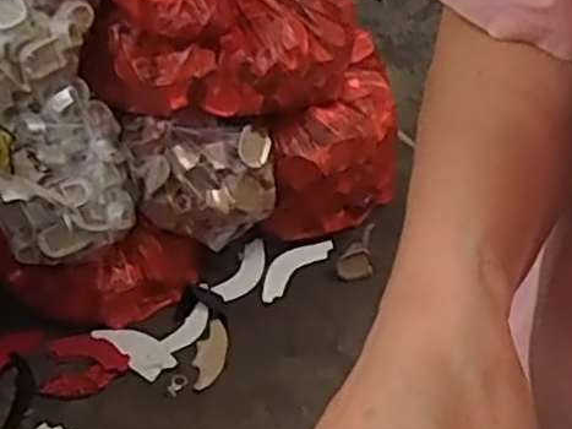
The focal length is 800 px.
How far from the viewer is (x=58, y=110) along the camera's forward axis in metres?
1.026

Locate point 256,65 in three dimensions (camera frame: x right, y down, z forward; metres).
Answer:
(-0.035, -0.191, 1.060)

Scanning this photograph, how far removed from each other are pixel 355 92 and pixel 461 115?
2.983 ft

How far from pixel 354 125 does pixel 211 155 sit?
0.743 feet

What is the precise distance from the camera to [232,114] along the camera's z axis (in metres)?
1.064

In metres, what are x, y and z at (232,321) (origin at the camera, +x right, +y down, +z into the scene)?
(-0.074, 0.153, 1.135)

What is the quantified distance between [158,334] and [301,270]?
0.226m

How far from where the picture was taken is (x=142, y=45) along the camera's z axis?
3.413 ft

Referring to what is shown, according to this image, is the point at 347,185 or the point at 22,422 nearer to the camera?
the point at 22,422

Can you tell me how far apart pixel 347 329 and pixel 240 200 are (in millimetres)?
242

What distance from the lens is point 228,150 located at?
1.076m

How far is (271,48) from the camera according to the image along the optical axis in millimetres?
1080

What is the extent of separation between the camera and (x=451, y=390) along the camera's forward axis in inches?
7.89

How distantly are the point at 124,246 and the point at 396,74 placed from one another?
23.78 inches

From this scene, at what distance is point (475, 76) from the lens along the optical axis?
0.291 m

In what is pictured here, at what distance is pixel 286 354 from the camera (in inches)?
43.56

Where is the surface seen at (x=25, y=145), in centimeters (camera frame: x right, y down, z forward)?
(-30.9, -8.0, 100.1)

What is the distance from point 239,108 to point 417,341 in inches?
34.49

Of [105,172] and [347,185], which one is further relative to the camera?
[347,185]

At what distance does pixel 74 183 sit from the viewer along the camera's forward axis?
3.346ft

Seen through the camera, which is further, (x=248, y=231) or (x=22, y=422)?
(x=248, y=231)
